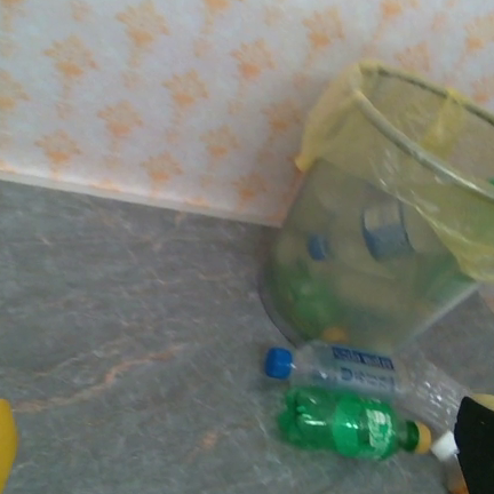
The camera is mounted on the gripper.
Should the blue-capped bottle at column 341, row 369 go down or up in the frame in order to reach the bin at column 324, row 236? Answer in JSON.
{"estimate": "up"}
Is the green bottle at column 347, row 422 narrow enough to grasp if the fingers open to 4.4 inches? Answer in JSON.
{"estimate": true}
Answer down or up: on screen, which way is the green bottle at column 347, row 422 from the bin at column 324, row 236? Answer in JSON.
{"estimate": "down"}
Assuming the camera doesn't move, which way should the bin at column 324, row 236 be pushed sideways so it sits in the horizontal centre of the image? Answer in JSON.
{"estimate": "left"}
